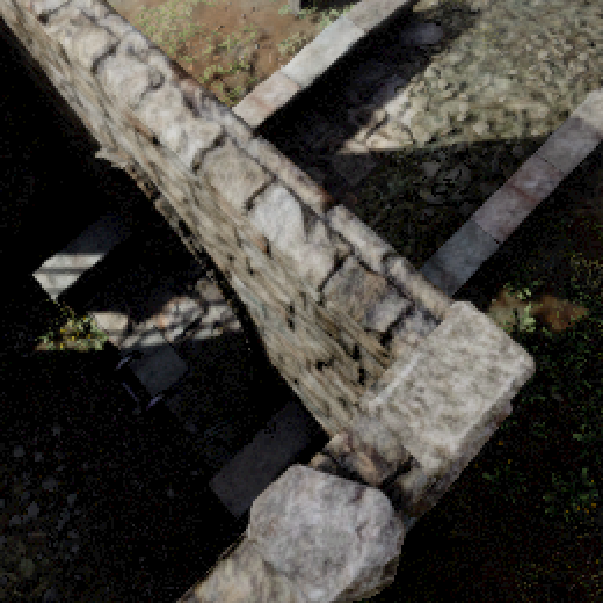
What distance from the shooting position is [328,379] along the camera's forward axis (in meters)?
5.76

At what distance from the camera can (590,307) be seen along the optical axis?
28.1ft

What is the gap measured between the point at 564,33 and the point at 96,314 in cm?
741

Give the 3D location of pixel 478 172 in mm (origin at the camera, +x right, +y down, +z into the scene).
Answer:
(2219, -1687, 9477)

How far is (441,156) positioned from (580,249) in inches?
79.7

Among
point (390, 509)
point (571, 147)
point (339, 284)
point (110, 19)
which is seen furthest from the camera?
point (571, 147)

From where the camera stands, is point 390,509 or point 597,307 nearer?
point 390,509

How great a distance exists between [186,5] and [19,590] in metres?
8.89

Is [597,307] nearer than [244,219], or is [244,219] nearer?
[244,219]

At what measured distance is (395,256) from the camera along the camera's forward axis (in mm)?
3920

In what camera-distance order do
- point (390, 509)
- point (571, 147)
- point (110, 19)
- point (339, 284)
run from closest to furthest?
1. point (390, 509)
2. point (339, 284)
3. point (110, 19)
4. point (571, 147)

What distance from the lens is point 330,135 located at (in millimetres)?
10114

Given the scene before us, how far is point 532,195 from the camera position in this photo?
890 centimetres

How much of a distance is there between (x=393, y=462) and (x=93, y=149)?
4.59 m

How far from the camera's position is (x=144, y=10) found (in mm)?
12009

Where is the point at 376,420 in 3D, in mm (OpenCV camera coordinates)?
(327, 503, 3641)

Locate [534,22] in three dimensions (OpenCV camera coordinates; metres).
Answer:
(3.32, -4.02, 10.31)

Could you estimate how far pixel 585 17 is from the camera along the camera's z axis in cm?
1028

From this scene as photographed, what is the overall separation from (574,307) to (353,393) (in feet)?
13.9

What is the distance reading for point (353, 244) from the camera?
3912 mm

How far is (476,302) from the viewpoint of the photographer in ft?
29.3

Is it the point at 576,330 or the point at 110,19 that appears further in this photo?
the point at 576,330

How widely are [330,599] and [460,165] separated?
23.3ft
